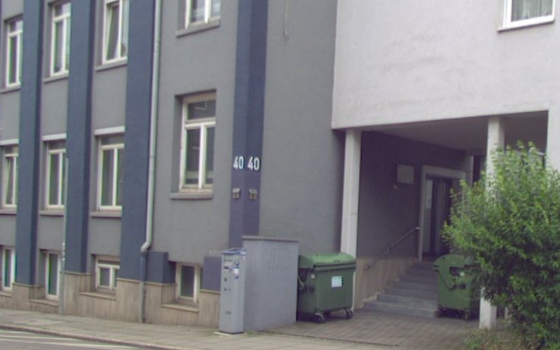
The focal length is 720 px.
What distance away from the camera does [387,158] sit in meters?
18.7

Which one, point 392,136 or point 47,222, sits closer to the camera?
point 392,136

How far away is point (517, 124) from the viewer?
52.2 ft

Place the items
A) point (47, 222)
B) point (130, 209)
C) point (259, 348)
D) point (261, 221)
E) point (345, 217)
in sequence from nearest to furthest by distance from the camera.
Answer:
point (259, 348), point (261, 221), point (345, 217), point (130, 209), point (47, 222)

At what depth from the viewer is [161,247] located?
57.1 feet

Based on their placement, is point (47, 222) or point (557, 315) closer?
point (557, 315)

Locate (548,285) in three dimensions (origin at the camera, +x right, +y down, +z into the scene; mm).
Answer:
(3996, 1586, 10287)

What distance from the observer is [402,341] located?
12.6 metres

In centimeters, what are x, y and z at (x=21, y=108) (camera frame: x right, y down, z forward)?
(-774, -189, 2297)

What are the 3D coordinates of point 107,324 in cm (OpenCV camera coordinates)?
(-421, 360, 1796)

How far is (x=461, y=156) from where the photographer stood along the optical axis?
69.2 ft

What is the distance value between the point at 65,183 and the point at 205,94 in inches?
217

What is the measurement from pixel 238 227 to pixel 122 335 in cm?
338

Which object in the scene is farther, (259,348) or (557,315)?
(259,348)

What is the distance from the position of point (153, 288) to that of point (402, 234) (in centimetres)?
662

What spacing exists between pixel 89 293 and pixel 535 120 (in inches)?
485

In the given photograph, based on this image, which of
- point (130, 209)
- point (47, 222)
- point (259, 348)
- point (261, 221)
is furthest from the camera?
point (47, 222)

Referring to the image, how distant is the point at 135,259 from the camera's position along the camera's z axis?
17893 mm

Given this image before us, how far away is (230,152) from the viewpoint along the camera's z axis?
15.8 m

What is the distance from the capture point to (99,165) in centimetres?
2009

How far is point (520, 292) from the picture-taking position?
1050 centimetres

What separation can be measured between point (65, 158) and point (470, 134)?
1112cm

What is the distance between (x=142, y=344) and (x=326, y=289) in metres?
3.87
